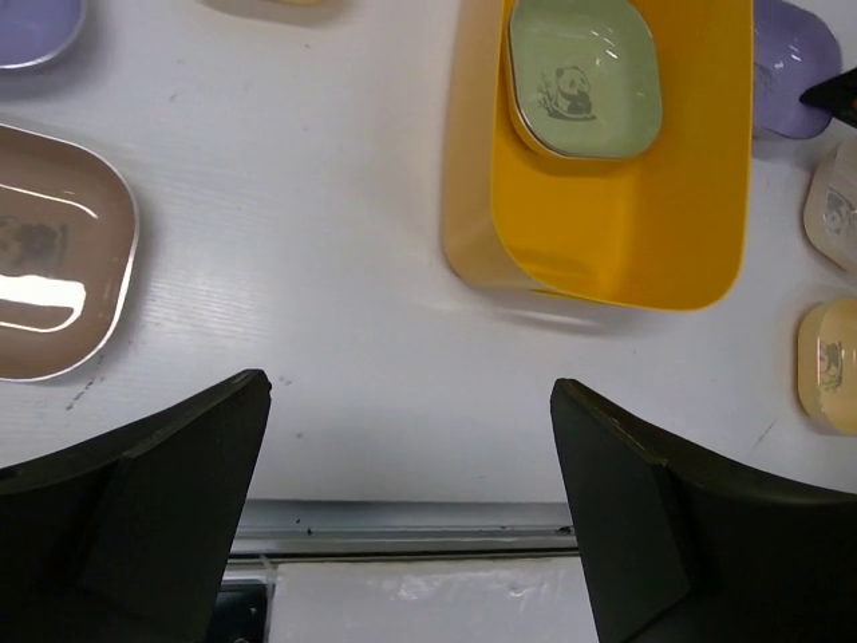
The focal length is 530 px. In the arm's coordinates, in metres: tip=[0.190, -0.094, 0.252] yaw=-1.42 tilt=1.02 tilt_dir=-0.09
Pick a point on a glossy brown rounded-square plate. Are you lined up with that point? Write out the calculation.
Glossy brown rounded-square plate: pixel (67, 206)
Going straight down, the gripper lands at: (296, 377)
Offset right in the picture ≈ -0.147 m
Offset up in the picture ≈ 0.107 m
Picture right, in the arm's axes = (cos(yaw), sin(yaw)) = (cos(-1.42), sin(-1.42)) = (0.150, -0.989)
Picture up, in the arm's axes = (-sin(yaw), cos(yaw)) = (0.989, 0.150)
Move = offset right × picture right + offset up × picture up = -0.147 × (0.150, -0.989) + 0.107 × (0.989, 0.150) = (0.084, 0.161) m
New position = tip + move = (0.190, -0.094) + (0.084, 0.161) = (0.274, 0.067) m
Distance to move = √(0.084² + 0.161²) = 0.182 m
Lined up (within 0.02 m)? 0.182 ≥ 0.02, so no
